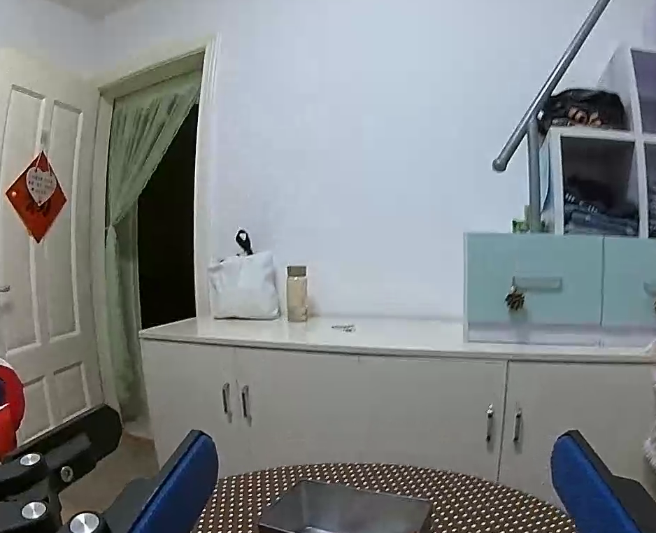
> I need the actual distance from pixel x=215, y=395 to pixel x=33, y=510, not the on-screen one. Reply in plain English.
Just about 4.0ft.
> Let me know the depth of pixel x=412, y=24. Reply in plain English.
Looks like 4.8ft.
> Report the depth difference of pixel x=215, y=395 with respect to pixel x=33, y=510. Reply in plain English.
Pixel x=215, y=395 sits 3.8ft further back.
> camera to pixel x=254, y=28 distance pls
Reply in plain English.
Roughly 5.6ft.
